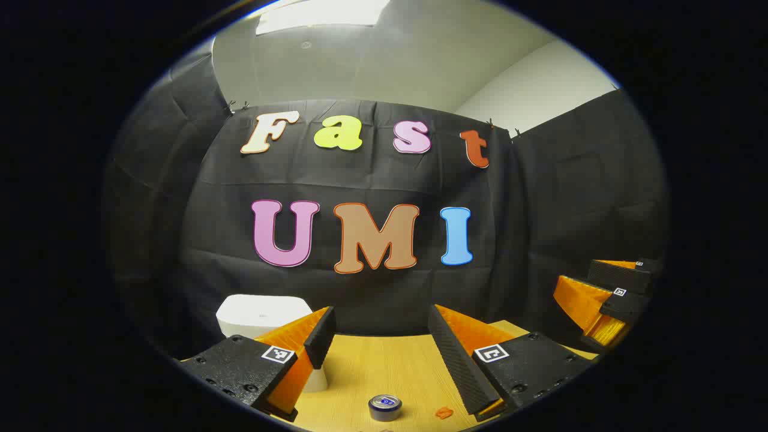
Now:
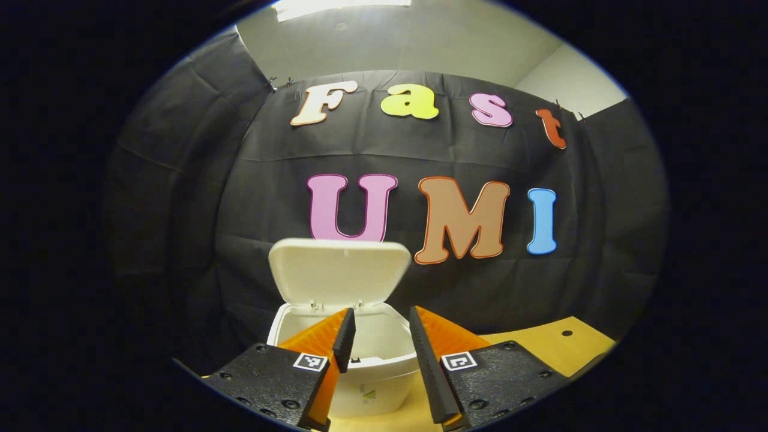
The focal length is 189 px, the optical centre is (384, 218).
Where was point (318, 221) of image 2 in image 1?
[259, 238]
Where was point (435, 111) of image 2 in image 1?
[359, 143]
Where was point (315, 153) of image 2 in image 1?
[258, 181]
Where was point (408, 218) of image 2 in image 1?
[329, 236]
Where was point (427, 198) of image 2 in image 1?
[341, 220]
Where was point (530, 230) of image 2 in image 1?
[443, 244]
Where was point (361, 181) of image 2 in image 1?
[292, 206]
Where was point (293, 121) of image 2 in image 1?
[242, 149]
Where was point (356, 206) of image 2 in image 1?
[288, 227]
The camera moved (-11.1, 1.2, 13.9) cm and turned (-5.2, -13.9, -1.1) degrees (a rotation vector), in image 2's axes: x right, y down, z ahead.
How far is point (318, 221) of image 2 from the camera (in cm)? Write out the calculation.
In image 1: (259, 238)
Lens distortion: too large to triangulate
Depth ~ 60.8 cm
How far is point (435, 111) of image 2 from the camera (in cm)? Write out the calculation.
In image 1: (359, 143)
Lens distortion: too large to triangulate
Depth ~ 59.7 cm
